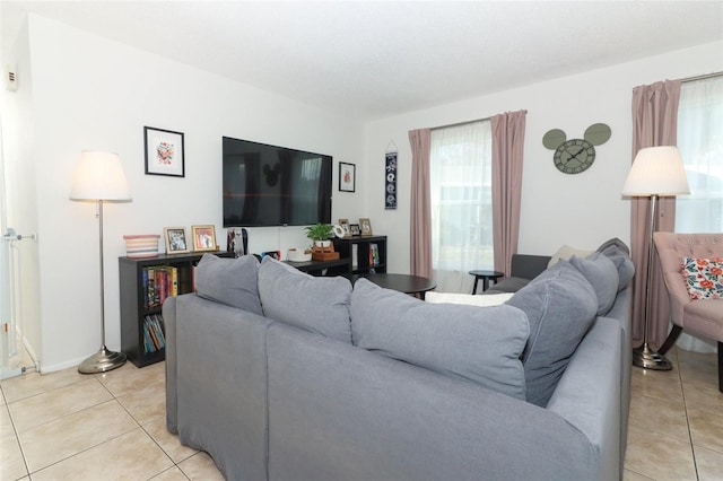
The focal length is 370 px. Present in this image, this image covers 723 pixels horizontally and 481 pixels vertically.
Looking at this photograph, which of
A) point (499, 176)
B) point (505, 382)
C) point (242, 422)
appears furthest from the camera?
point (499, 176)

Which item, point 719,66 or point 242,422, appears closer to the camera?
point 242,422

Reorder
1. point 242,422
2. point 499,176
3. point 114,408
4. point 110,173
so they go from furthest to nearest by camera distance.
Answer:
point 499,176 > point 110,173 > point 114,408 > point 242,422

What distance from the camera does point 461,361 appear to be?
90 cm

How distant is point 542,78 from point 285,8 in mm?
2485

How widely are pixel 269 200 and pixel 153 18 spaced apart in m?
1.78

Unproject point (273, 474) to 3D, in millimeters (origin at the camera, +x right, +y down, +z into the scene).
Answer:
(-298, 798, 1272)

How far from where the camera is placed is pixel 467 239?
4.18 meters

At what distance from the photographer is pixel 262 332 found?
1.31 meters

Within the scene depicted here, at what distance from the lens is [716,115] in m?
2.85

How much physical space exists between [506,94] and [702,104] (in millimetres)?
1551

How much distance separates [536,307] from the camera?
973mm

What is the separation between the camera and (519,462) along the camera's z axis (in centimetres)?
72

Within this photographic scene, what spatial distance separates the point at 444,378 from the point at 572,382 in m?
0.28

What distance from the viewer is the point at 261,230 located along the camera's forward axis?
12.7ft

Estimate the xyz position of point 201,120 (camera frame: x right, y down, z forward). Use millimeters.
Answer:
(-1419, -1068, 3320)

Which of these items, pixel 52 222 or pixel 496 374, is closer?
pixel 496 374

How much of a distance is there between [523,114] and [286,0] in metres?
2.52

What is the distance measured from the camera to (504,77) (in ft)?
11.4

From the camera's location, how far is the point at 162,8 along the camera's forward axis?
2342 mm

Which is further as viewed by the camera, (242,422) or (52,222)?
(52,222)

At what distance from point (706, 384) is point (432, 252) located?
2585 mm

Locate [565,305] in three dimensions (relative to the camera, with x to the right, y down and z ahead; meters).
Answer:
(0.53, 0.17, 0.96)
